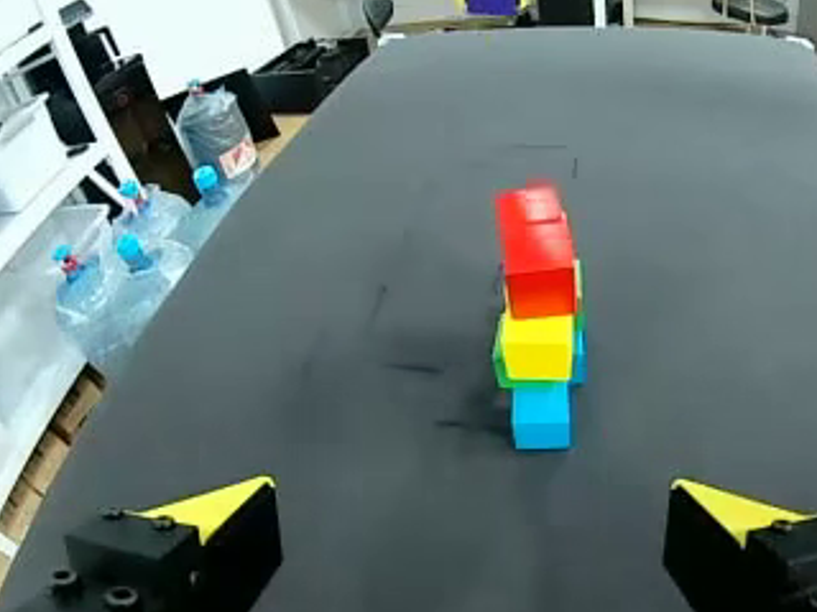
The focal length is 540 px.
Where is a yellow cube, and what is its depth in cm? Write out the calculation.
Position in the image: (537, 345)
Opposite edges: (501, 348), (573, 348)
Apparent size = 573 - 501 = 72 px
True size ~ 3.3 cm
Depth = focal length * true size / apparent size = 540 * 3.3 / 72 = 24.8 cm
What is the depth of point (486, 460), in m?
0.294
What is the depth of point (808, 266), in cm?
35.2
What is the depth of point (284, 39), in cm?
274.1
